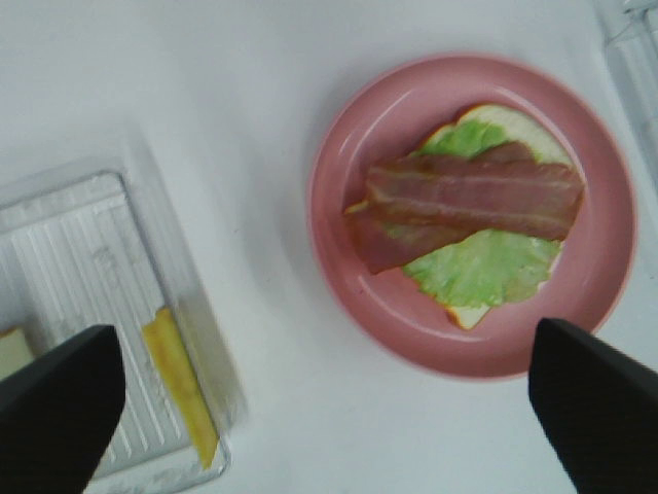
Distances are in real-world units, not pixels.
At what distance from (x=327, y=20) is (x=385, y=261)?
6.62 inches

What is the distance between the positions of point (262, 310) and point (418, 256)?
10.9 cm

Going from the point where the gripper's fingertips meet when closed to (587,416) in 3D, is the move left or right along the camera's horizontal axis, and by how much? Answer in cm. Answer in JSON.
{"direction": "right", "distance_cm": 5.1}

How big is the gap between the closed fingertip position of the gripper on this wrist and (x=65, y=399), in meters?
0.055

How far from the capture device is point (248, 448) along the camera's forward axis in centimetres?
33.4

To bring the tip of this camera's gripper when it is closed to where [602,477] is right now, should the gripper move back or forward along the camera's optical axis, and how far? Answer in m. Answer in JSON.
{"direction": "back", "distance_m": 0.026}

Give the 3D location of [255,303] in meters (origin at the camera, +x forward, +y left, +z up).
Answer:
(0.336, 0.047, -0.052)

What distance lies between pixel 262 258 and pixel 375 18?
0.590ft

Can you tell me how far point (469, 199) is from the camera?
0.313 metres

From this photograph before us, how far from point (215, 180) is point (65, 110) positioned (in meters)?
0.106

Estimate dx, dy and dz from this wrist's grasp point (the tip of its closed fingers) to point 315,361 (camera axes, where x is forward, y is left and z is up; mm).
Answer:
(217, 8, -59)

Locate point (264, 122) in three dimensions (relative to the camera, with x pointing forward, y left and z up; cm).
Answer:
(34.0, 4.2, 6.8)

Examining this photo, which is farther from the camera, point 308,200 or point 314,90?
point 314,90

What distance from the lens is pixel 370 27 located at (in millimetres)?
346

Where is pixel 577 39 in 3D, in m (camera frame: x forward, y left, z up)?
(0.354, -0.173, 0.128)

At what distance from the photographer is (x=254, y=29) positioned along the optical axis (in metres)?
0.342

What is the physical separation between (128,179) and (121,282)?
0.067 m

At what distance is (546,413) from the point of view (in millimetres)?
114

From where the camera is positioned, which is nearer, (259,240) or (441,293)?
(441,293)

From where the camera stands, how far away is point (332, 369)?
0.338m

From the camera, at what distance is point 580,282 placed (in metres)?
0.336

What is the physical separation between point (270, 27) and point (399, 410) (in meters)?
0.270

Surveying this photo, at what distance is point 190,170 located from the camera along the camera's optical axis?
33.6 centimetres

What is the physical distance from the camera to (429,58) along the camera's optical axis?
1.036 feet

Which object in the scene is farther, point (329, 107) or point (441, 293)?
point (329, 107)
